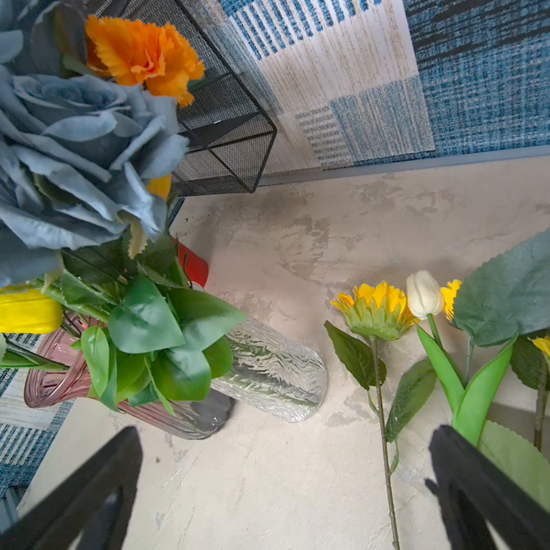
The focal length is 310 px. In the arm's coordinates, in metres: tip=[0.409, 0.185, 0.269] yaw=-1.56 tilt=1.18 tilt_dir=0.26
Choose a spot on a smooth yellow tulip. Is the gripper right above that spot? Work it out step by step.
Smooth yellow tulip: at (17, 312)
Where the gripper would land: (438, 498)
Error right in the image ≈ -0.181 m
Error up in the image ≈ 0.082 m
Image right, in the arm's axes = (cos(yaw), sin(yaw)) = (cos(-1.56), sin(-1.56)) = (0.011, -1.000)
Image up, in the arm's axes = (-sin(yaw), cos(yaw)) = (1.000, 0.011)
Move = error right × image right + error up × image up = -0.181 × (0.011, -1.000) + 0.082 × (1.000, 0.011) = (0.080, 0.182) m
Goal = tip + move = (0.409, 0.185) + (0.080, 0.182) = (0.489, 0.367) m
Length of the move = √(0.080² + 0.182²) = 0.199 m
Lined up (within 0.02 m)? 0.199 ≥ 0.02, so no
